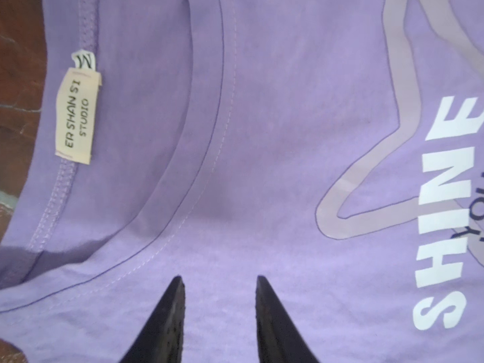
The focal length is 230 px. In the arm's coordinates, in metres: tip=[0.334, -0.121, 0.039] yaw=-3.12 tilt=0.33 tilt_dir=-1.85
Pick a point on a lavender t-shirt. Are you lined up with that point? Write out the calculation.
Lavender t-shirt: pixel (317, 140)
Going straight down, the gripper lands at: (211, 251)
Gap right in the picture ~ 0.055 m
Gap up in the picture ~ 0.057 m
Picture right, in the arm's axes = (cos(yaw), sin(yaw)) = (cos(-3.12), sin(-3.12)) = (-1.000, -0.022)
Picture up, in the arm's axes = (-sin(yaw), cos(yaw)) = (0.022, -1.000)
Move = gap right * picture right + gap up * picture up = 0.055 * (-1.000, -0.022) + 0.057 * (0.022, -1.000) = (-0.054, -0.058) m
Goal = tip + move = (0.334, -0.121) + (-0.054, -0.058) = (0.280, -0.179) m
Length of the move = sqrt((-0.054)**2 + (-0.058)**2) = 0.079 m
Lined up (within 0.02 m)? 0.079 >= 0.02, so no
